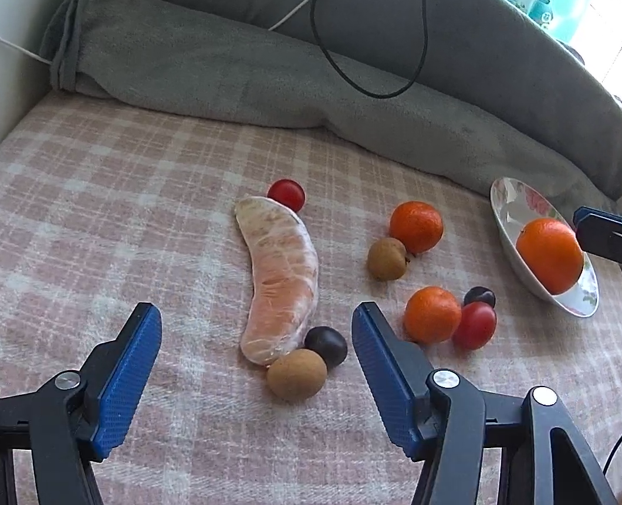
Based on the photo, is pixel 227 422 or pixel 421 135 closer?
pixel 227 422

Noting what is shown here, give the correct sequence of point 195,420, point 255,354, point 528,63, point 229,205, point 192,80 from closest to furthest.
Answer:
point 195,420, point 255,354, point 229,205, point 192,80, point 528,63

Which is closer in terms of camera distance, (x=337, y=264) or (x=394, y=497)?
(x=394, y=497)

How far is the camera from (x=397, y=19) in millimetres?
278

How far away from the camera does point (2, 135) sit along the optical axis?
0.19m

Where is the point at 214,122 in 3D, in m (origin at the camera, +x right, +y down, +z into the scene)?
(-0.079, -0.108, 0.279)

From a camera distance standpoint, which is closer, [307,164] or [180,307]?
[180,307]

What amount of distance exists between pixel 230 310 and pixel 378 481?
12.2 cm

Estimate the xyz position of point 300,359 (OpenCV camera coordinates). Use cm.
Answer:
(-0.4, 5.0, 16.4)

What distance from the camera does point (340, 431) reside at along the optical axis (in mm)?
168

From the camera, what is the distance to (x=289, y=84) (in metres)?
0.28

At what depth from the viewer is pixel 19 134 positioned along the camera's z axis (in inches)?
7.53

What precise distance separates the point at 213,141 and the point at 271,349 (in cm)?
17.2

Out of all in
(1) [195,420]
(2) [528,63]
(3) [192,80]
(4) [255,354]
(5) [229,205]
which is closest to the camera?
(1) [195,420]

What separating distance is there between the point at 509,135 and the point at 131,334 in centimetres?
41.9

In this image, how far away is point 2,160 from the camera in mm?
173

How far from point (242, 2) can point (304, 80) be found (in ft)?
0.32

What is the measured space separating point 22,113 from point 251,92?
0.20m

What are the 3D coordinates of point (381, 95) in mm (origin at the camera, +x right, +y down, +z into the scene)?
(63, -129, 280)

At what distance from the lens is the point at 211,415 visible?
5.84 inches

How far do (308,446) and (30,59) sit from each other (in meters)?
0.33

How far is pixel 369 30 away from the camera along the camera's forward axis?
0.29 metres

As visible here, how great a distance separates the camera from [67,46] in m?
0.20
